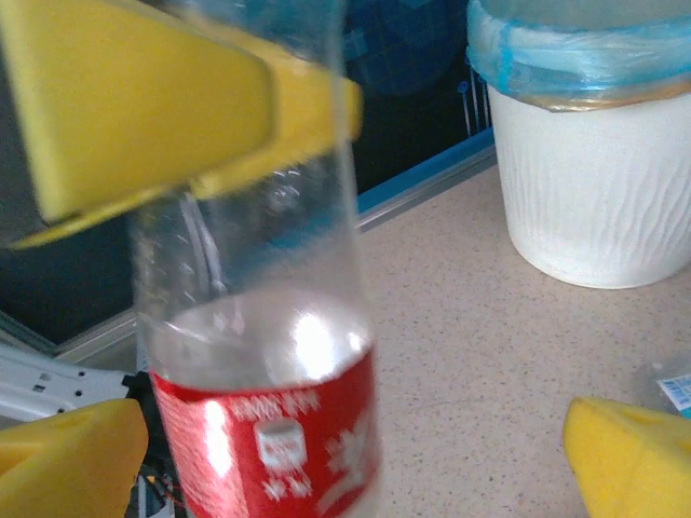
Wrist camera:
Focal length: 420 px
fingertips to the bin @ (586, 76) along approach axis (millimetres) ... 253
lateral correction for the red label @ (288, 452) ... left
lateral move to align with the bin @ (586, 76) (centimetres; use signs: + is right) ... 16.5
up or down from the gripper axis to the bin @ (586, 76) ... up
